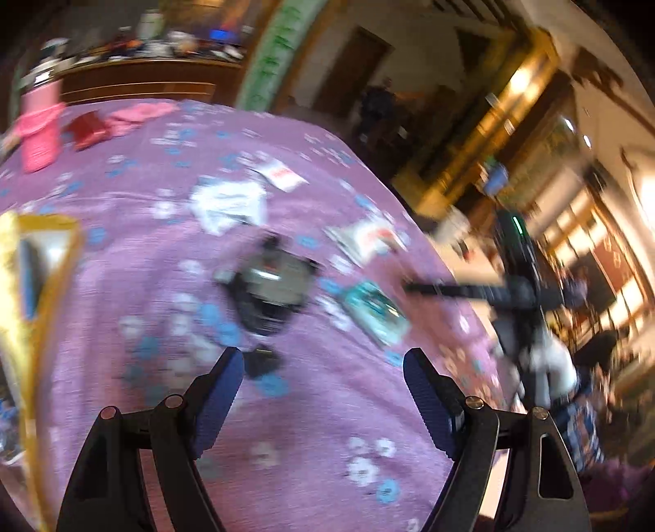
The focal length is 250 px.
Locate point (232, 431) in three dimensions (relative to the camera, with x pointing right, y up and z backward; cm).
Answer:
(-6.6, -10.8, -15.1)

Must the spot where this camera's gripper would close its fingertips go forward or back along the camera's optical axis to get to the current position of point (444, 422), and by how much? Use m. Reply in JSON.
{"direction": "back", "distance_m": 0.061}

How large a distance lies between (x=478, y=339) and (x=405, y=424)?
0.225 metres

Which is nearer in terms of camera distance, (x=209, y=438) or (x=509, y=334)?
(x=209, y=438)

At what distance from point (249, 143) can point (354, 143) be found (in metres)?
3.098

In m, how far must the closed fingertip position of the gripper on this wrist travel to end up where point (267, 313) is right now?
0.074

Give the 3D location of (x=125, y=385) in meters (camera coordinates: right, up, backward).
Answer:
(-0.145, -0.076, -0.131)

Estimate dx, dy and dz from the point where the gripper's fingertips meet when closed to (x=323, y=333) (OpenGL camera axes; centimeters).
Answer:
(0.1, -1.5, -11.3)

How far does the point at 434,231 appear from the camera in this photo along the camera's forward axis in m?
2.316

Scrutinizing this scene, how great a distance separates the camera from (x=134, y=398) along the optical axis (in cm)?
12.9

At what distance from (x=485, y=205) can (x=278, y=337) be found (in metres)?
2.784

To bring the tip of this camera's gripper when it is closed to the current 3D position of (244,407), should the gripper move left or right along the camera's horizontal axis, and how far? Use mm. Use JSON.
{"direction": "left", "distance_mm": 59}

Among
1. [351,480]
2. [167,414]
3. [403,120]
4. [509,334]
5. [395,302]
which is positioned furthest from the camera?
[403,120]

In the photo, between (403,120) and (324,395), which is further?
(403,120)

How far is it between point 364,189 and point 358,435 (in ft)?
1.494

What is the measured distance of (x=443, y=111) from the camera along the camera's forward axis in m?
1.683

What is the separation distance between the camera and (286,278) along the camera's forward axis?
0.650 feet

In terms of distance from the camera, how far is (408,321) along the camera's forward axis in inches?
12.08

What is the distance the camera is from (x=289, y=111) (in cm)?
322.8

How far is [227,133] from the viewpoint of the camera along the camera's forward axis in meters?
0.424

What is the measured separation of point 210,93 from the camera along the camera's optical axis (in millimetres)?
818

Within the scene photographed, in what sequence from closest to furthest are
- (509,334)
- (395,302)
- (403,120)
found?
(509,334) < (395,302) < (403,120)

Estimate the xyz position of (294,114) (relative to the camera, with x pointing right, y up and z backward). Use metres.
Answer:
(-0.437, 2.571, -3.224)

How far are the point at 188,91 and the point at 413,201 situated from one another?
6.371 ft

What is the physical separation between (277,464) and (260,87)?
1.479 meters

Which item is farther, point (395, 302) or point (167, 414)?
point (395, 302)

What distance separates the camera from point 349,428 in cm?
18.8
